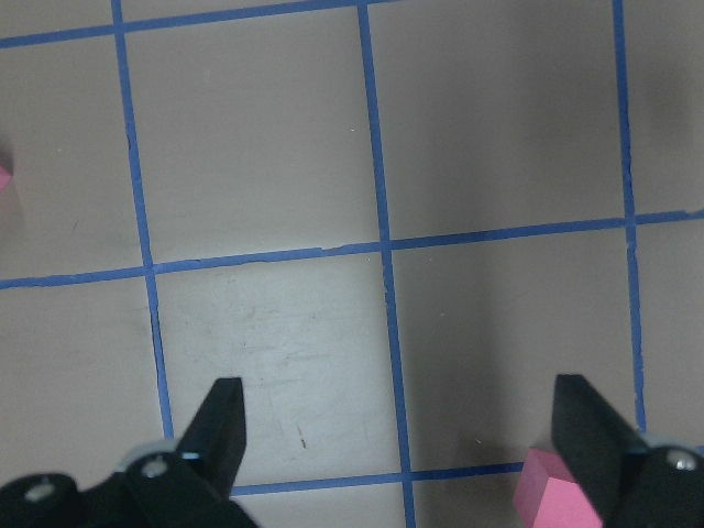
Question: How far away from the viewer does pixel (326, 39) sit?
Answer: Pixel (326, 39) is at a depth of 498 millimeters.

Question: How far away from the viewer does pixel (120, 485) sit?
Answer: Pixel (120, 485) is at a depth of 97 millimeters.

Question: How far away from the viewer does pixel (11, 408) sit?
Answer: Pixel (11, 408) is at a depth of 517 millimeters.

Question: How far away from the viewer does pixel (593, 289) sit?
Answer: Pixel (593, 289) is at a depth of 501 millimeters.

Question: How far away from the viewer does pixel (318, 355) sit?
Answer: Pixel (318, 355) is at a depth of 510 millimeters.

